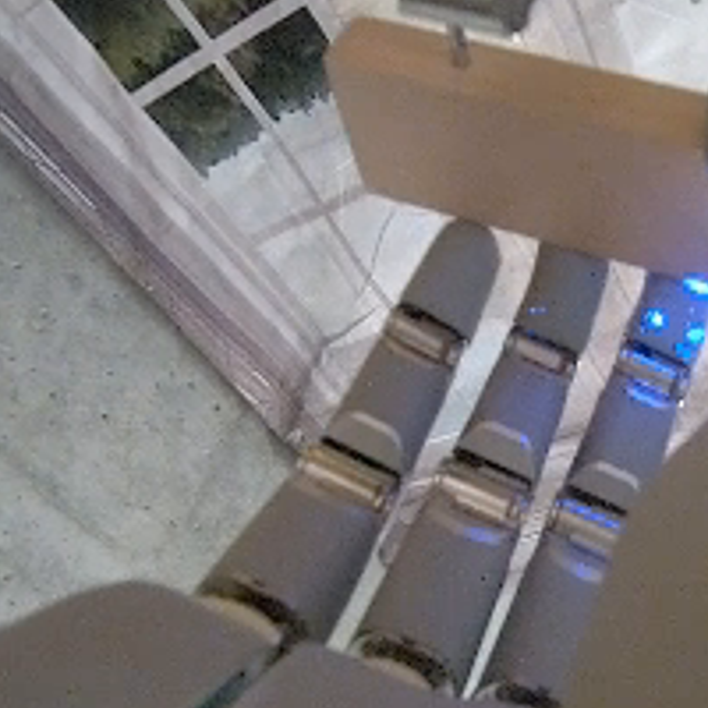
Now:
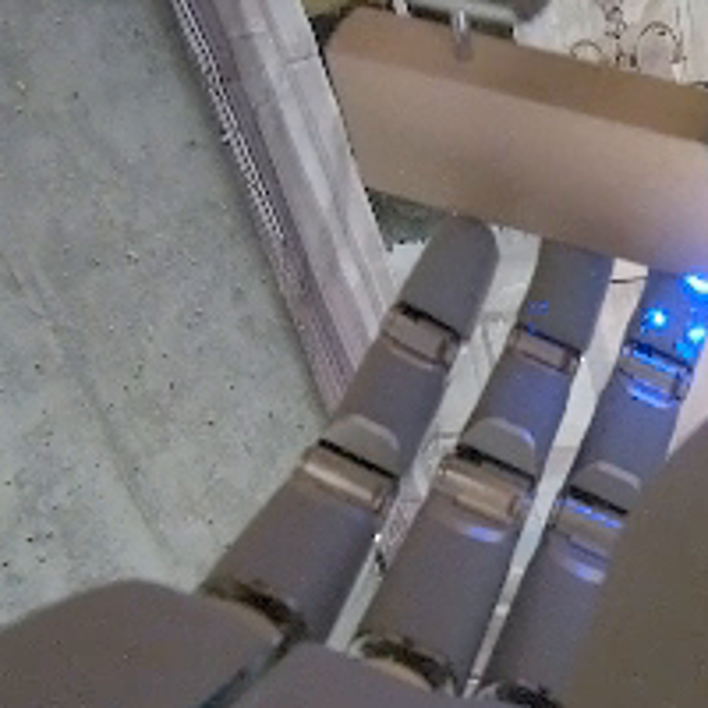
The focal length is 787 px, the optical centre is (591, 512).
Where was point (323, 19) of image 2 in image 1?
out of view
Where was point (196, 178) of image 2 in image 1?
out of view
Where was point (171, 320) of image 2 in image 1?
[22, 332]
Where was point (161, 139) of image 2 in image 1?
out of view
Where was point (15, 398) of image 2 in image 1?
out of view
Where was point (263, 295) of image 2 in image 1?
[99, 271]
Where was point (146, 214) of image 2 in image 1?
out of view
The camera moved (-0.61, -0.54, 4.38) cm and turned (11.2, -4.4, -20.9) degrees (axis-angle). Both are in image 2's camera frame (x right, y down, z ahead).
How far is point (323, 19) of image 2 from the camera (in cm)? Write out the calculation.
Match in image 1: out of view, so can't triangulate
Estimated depth ~ 56.7 cm
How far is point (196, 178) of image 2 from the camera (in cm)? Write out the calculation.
Match in image 1: out of view, so can't triangulate
Estimated depth ~ 69.1 cm
